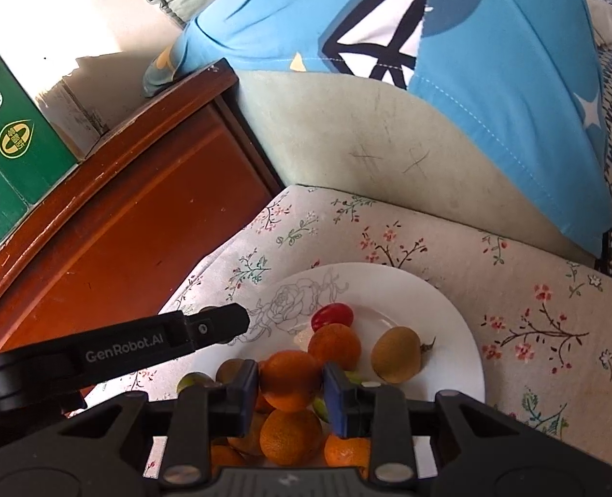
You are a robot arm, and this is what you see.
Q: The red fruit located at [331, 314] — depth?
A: 21 cm
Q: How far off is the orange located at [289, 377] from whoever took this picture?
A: 12 cm
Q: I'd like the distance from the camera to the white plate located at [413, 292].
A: 21 cm
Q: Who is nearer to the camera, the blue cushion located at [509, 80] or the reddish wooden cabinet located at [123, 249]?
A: The blue cushion
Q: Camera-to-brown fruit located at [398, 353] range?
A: 17 cm
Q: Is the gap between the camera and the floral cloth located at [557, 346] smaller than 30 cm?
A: Yes
